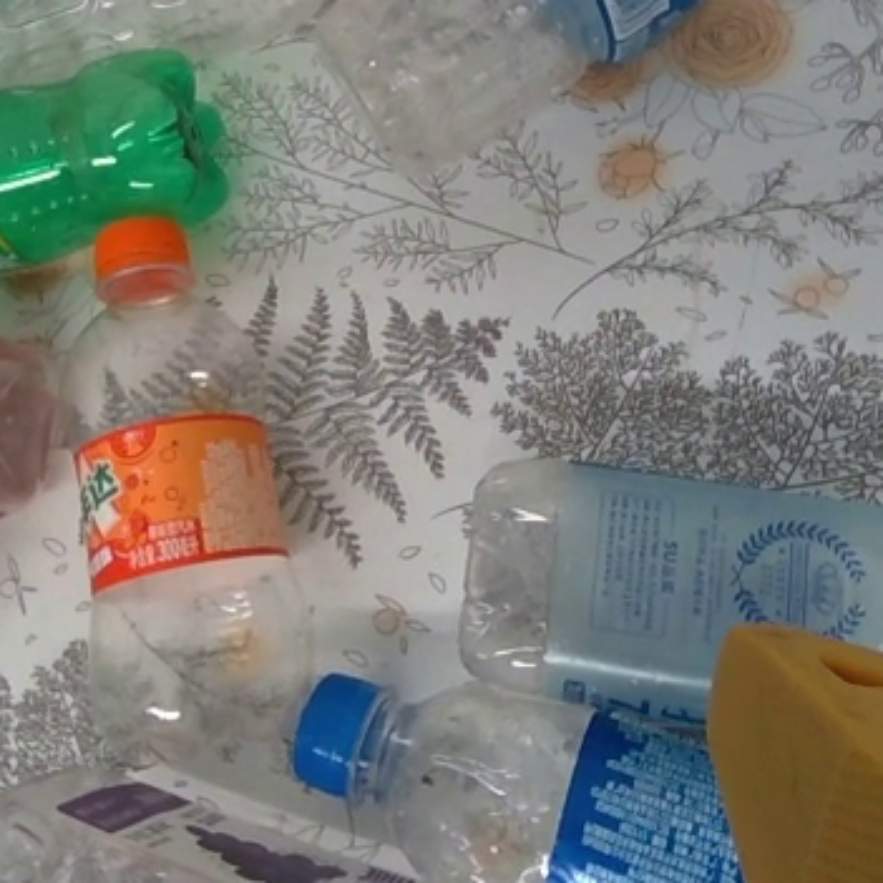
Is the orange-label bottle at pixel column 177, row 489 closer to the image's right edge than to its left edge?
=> no
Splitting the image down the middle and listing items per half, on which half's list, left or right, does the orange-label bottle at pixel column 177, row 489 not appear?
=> right
